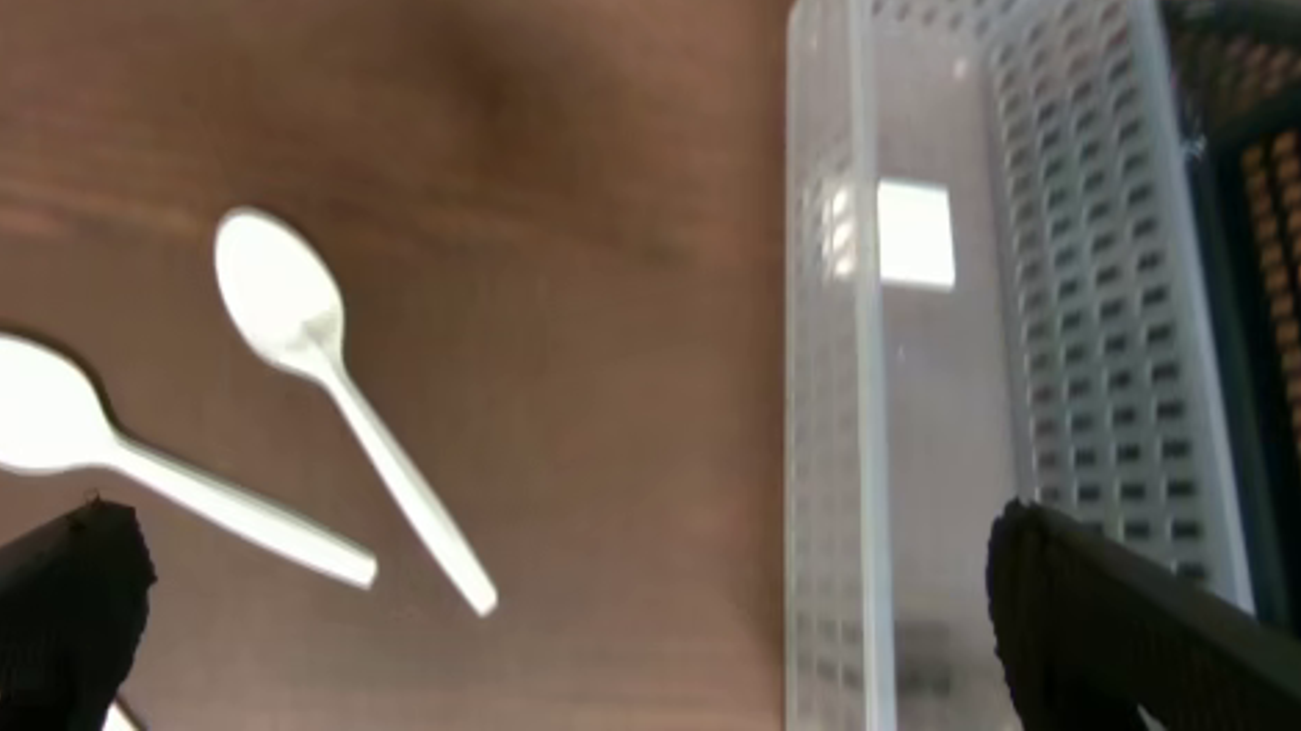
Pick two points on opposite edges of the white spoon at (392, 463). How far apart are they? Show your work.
Actual size ≈ 17.7 cm
Edges: (227, 215), (491, 611)
Size in pixels = √((491 − 227)² + (611 − 215)²) = 476 px
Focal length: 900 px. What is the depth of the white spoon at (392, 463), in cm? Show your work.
Distance = focal length × actual size ÷ size in pixels = 900 × 17.7 ÷ 476 = 33.5 cm
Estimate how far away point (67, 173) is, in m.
0.343
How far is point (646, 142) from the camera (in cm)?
39.5
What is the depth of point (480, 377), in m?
0.348
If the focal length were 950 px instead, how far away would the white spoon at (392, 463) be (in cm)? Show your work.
Distance = focal length × actual size ÷ size in pixels = 950 × 17.7 ÷ 476 = 35.3 cm
